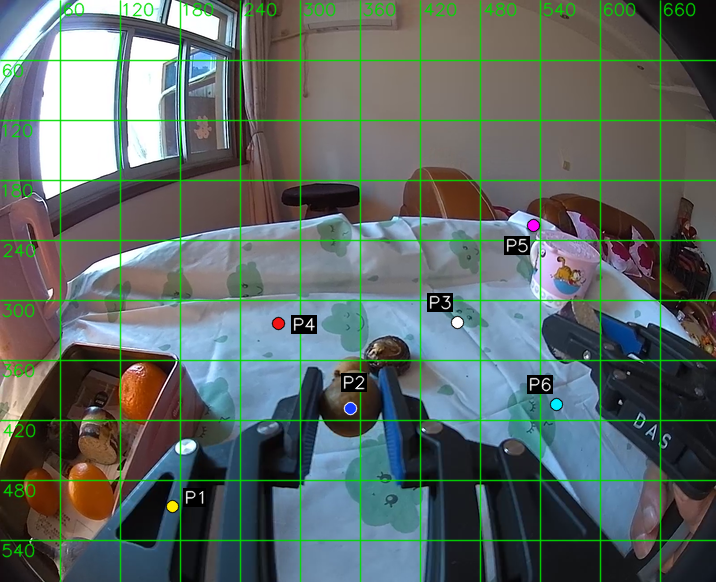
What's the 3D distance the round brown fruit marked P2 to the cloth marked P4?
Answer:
roughly 18.0 cm
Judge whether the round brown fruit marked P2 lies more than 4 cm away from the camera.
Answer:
yep
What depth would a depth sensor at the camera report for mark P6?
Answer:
roughly 16.6 cm
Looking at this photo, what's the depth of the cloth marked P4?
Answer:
roughly 26.2 cm
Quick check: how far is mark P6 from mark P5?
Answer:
roughly 35.8 cm
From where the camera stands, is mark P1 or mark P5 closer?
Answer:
mark P1
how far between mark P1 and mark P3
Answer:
roughly 27.1 cm
